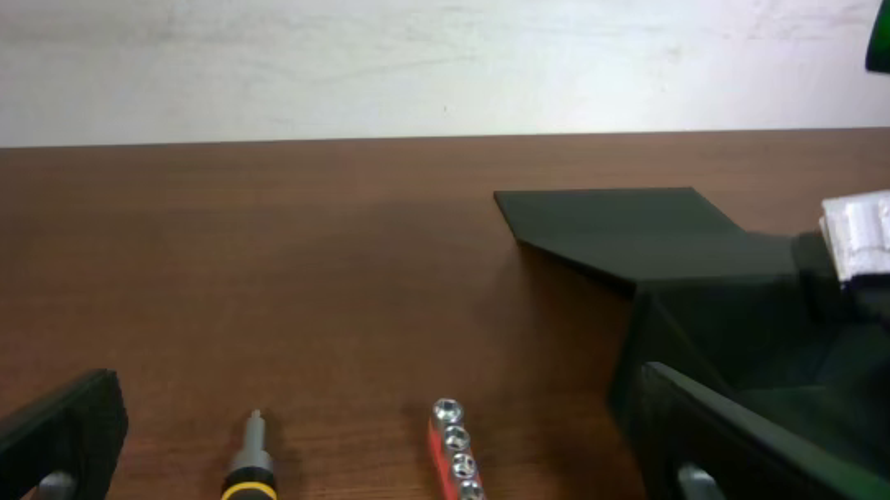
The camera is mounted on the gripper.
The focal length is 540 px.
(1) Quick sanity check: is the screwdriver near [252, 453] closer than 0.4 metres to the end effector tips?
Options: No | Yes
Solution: Yes
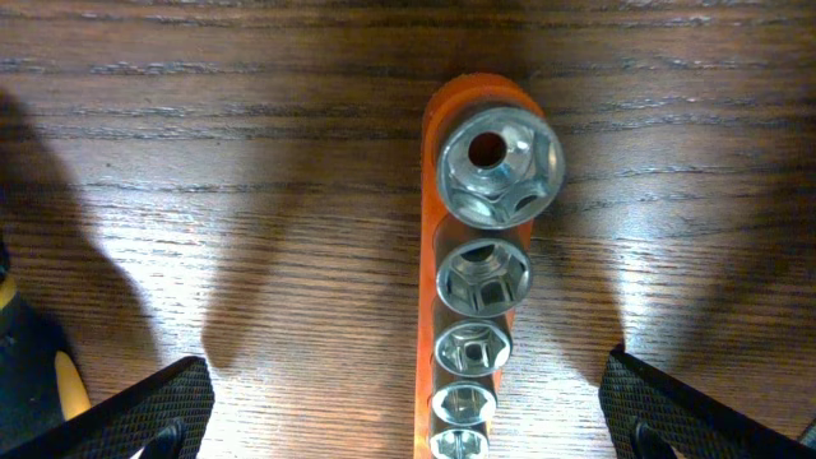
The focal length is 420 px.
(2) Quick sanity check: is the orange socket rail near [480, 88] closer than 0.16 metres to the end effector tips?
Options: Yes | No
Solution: Yes
